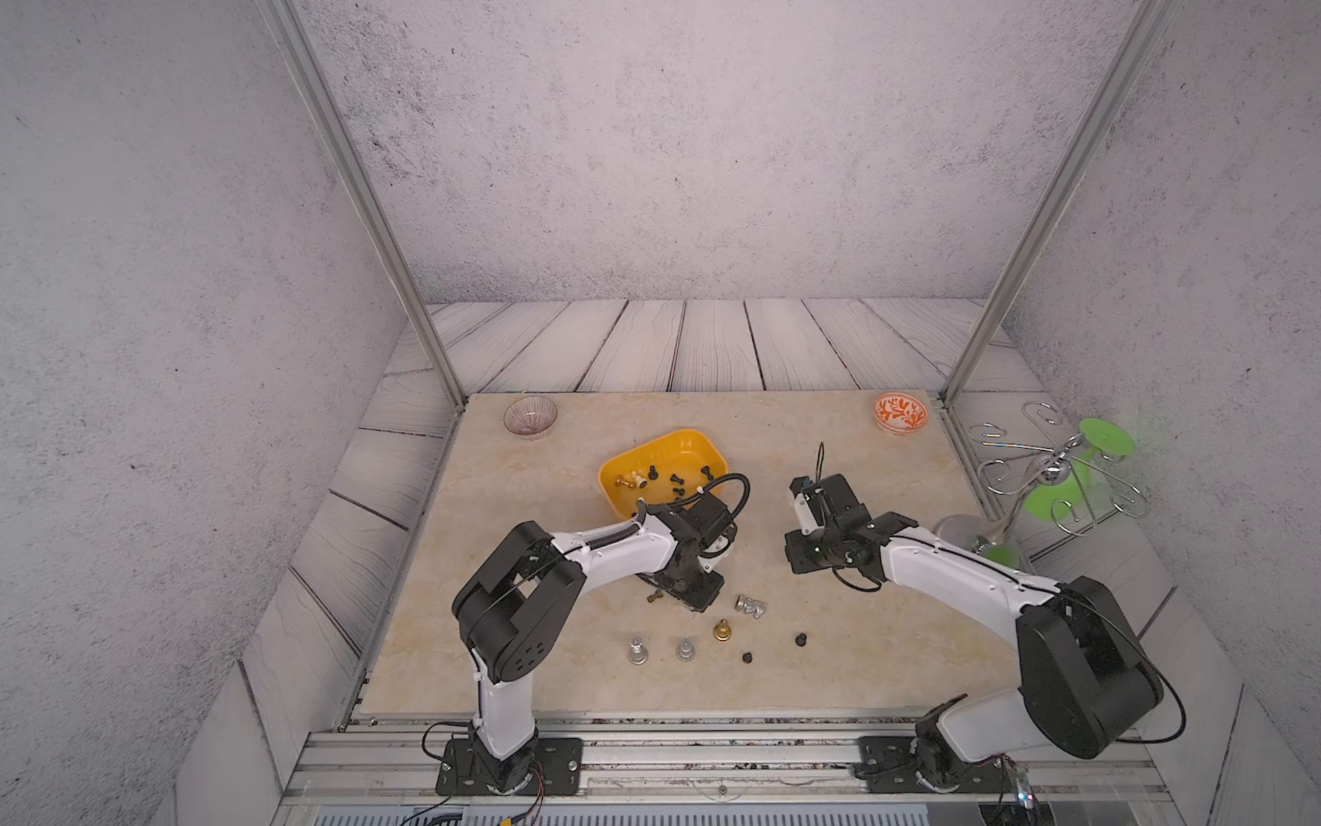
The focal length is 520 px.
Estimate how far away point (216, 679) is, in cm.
61.8
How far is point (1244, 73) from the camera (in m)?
0.612
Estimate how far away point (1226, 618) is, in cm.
64.9
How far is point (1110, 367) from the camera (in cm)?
81.8
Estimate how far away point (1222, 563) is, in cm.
65.1
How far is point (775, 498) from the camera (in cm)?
105.5
